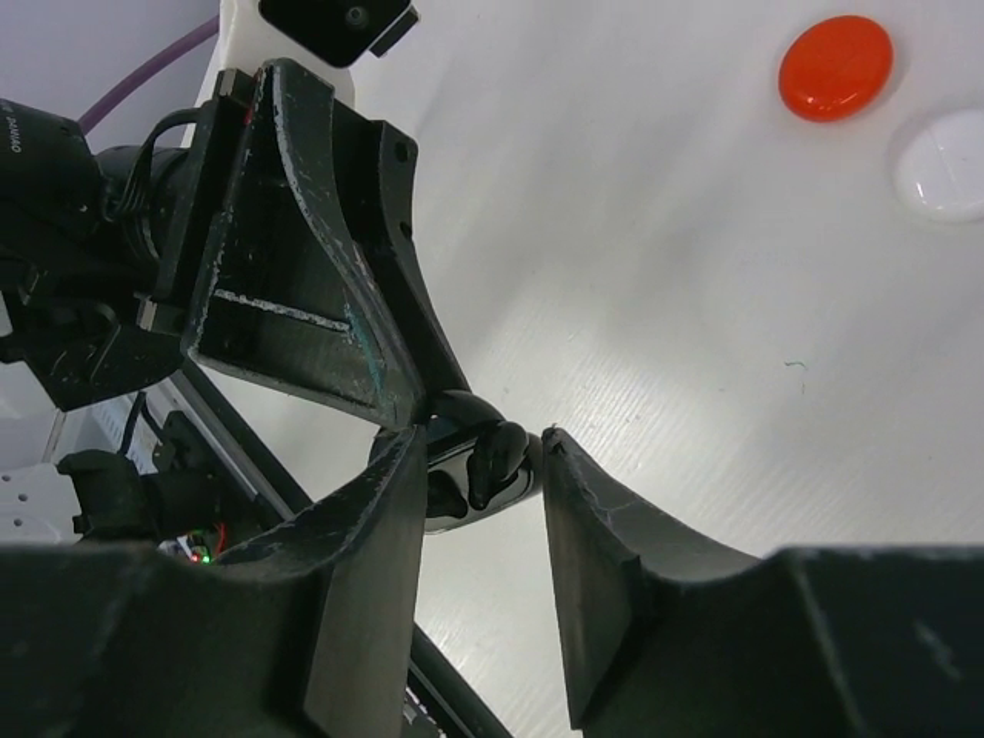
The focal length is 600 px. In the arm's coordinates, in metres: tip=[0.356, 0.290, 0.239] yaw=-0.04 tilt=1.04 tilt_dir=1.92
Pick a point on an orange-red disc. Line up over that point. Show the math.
Orange-red disc: at (835, 69)
Going straight down, the gripper lands at: (505, 436)
Gap right in the picture: about 0.072 m
Gap up in the picture: about 0.169 m
Picture right, in the arm's axes = (cos(yaw), sin(yaw)) = (cos(-0.04), sin(-0.04)) = (0.999, -0.040)
Picture up, in the arm's axes = (-sin(yaw), cos(yaw)) = (0.040, 0.999)
Move = gap right * picture right + gap up * picture up = 0.072 * (0.999, -0.040) + 0.169 * (0.040, 0.999) = (0.079, 0.166) m
Target = tip + move = (0.356, 0.290) + (0.079, 0.166) = (0.435, 0.456) m
Length of the move = sqrt(0.079^2 + 0.166^2) = 0.184 m
Lined up before moving (within 0.02 m)? 0.184 >= 0.02, so no
